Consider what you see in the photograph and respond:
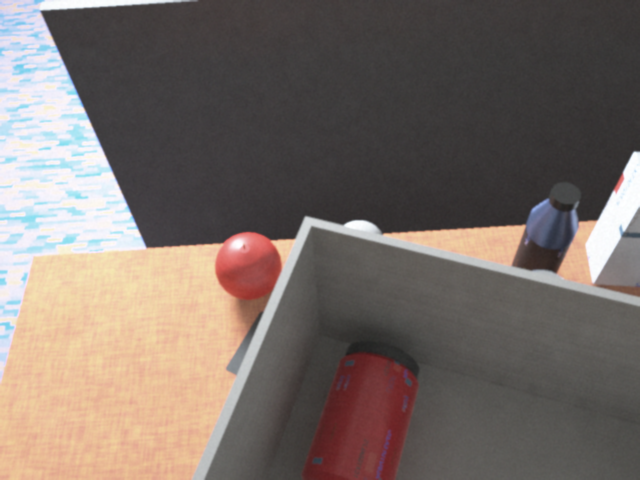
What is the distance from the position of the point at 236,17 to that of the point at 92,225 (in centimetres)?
112.3

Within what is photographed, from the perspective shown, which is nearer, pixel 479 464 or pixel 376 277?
pixel 376 277

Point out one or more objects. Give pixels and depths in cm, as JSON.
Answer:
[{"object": "bottle", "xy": [549, 231], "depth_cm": 69.3}]

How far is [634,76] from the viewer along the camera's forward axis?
1102mm

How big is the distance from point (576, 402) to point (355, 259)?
0.30 m

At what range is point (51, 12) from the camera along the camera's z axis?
37.25 inches

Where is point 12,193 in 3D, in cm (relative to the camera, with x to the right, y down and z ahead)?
(-95.7, -14.5, 198.7)

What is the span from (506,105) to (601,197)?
0.39 m

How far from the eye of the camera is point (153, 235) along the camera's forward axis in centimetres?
140.2

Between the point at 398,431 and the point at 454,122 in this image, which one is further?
the point at 454,122

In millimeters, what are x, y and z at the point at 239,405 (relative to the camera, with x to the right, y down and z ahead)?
(-63, 129, 498)

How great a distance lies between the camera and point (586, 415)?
0.69 m

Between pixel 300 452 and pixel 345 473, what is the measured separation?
11.0 cm

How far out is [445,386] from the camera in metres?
0.72

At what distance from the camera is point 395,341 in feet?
2.33

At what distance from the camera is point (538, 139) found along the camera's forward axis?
3.992ft

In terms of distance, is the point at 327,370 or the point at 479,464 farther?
the point at 327,370

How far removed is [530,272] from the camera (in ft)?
1.79
